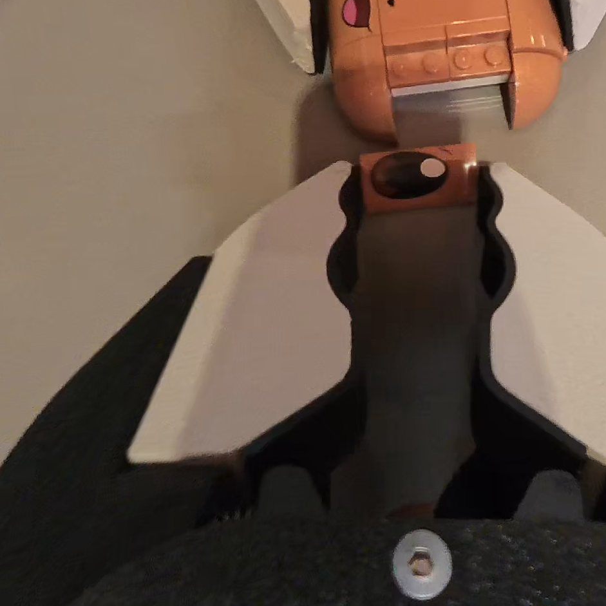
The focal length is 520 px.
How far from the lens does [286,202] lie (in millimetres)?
111

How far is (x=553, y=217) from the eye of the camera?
0.096 meters

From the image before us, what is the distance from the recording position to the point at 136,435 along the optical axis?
0.246 feet

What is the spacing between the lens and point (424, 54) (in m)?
0.119

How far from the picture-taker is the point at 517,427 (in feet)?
0.226

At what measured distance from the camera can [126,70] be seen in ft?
0.534

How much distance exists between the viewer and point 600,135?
0.125 meters

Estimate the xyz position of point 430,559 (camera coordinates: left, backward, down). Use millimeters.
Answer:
(-14, -56, 25)

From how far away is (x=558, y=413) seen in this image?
66 mm

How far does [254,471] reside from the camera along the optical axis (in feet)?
0.234

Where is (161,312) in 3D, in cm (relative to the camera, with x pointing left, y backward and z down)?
(2.1, -9.1, 0.0)

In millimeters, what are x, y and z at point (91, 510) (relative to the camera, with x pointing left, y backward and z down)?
(21, -69, 21)
